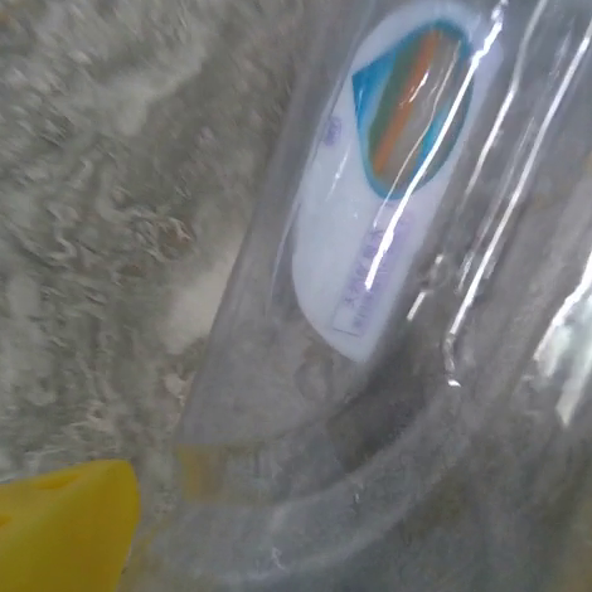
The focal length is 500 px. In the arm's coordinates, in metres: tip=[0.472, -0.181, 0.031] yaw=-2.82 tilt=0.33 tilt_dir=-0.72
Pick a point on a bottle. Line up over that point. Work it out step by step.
Bottle: pixel (454, 252)
Spot straight below the gripper: (371, 470)
Offset right in the image: about 0.015 m
Offset up in the image: about 0.045 m
Image right, in the arm's axes = (cos(yaw), sin(yaw)) = (cos(-2.82), sin(-2.82)) = (-0.949, -0.316)
Image up, in the arm's axes = (-sin(yaw), cos(yaw)) = (0.316, -0.949)
Move = offset right * image right + offset up * image up = 0.015 * (-0.949, -0.316) + 0.045 * (0.316, -0.949) = (0.000, -0.047) m
Goal = tip + move = (0.472, -0.181) + (0.000, -0.047) = (0.472, -0.228) m
Distance to move = sqrt(0.000^2 + (-0.047)^2) = 0.047 m
Already lined up (within 0.02 m)? 0.047 >= 0.02, so no
